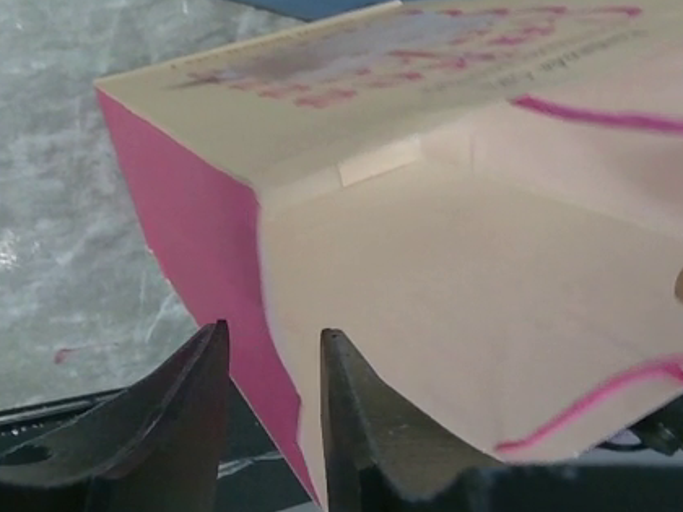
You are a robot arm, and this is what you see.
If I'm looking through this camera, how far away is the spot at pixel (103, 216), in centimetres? It's 38.3 centimetres away.
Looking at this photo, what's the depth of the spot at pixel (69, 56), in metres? Depth: 0.352 metres.
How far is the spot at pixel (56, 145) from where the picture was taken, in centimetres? Somewhere near 36.0 centimetres.
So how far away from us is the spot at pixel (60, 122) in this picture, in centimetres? Approximately 35.9 centimetres.
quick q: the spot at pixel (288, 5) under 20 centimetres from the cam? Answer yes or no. No
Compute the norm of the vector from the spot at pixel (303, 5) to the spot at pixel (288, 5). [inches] ~0.4 inches
